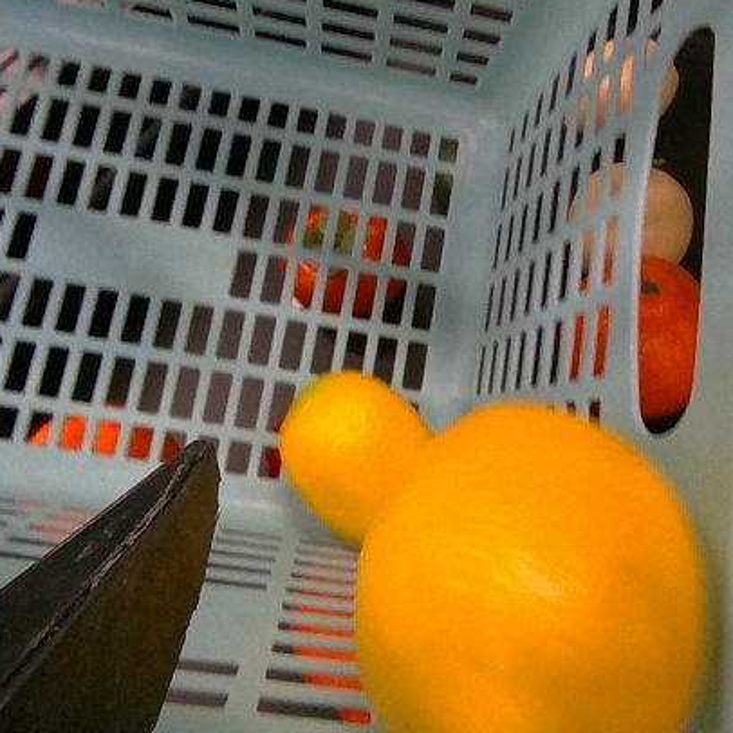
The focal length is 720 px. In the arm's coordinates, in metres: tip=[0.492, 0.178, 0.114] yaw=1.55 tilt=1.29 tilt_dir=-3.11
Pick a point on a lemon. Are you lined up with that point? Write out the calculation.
Lemon: at (531, 578)
Spot straight below the gripper: (521, 585)
Error right in the image ≈ 0.002 m
Error up in the image ≈ 0.001 m
Image right, in the arm's axes = (cos(yaw), sin(yaw)) = (cos(1.55), sin(1.55)) = (0.021, 1.000)
Image up, in the arm's axes = (-sin(yaw), cos(yaw)) = (-1.000, 0.021)
Move = error right * image right + error up * image up = 0.002 * (0.021, 1.000) + 0.001 * (-1.000, 0.021) = (-0.001, 0.002) m
Goal = tip + move = (0.492, 0.178) + (-0.001, 0.002) = (0.491, 0.180) m
Distance to move = sqrt((-0.001)^2 + 0.002^2) = 0.002 m
Lined up (within 0.02 m)? 0.002 < 0.02, so yes
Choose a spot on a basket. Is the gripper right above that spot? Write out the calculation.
Basket: at (134, 65)
Spot straight below the gripper: (521, 585)
Error right in the image ≈ -0.164 m
Error up in the image ≈ 0.257 m
Image right, in the arm's axes = (cos(yaw), sin(yaw)) = (cos(1.55), sin(1.55)) = (0.021, 1.000)
Image up, in the arm's axes = (-sin(yaw), cos(yaw)) = (-1.000, 0.021)
Move = error right * image right + error up * image up = -0.164 * (0.021, 1.000) + 0.257 * (-1.000, 0.021) = (-0.260, -0.159) m
Goal = tip + move = (0.492, 0.178) + (-0.260, -0.159) = (0.232, 0.019) m
Distance to move = sqrt((-0.260)^2 + (-0.159)^2) = 0.305 m
Lined up (within 0.02 m)? 0.305 >= 0.02, so no
